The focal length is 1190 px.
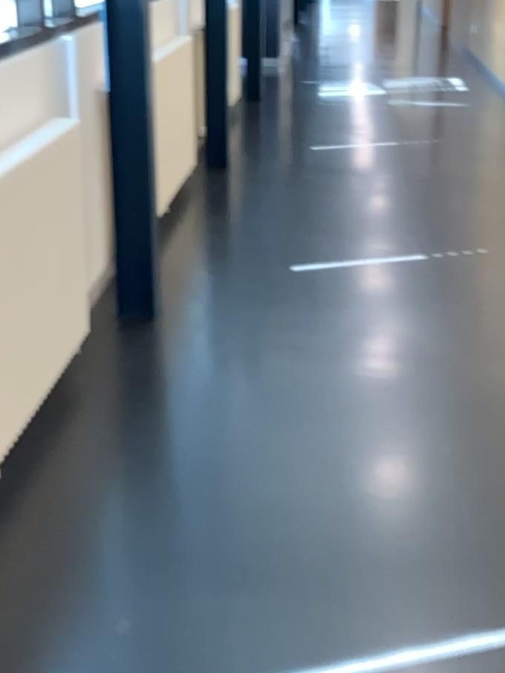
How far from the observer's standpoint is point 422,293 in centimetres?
493

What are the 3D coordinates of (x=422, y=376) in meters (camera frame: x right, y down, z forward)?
(0.58, 0.14, 4.06)

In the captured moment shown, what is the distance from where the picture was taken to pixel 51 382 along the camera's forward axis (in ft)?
12.8

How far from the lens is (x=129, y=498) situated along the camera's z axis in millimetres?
3194

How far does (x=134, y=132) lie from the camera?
442 cm

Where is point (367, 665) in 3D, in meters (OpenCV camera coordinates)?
(0.24, 0.69, 2.46)

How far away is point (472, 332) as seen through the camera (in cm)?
447

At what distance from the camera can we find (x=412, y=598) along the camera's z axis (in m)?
2.73

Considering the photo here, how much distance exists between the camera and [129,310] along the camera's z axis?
4.64 metres

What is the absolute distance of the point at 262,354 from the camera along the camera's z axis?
169 inches

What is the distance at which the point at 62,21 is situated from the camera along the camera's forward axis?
163 inches
